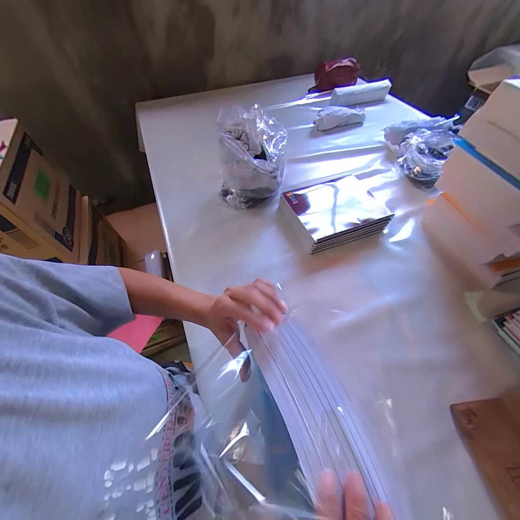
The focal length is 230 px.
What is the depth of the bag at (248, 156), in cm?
65.2
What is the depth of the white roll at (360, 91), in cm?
108.9
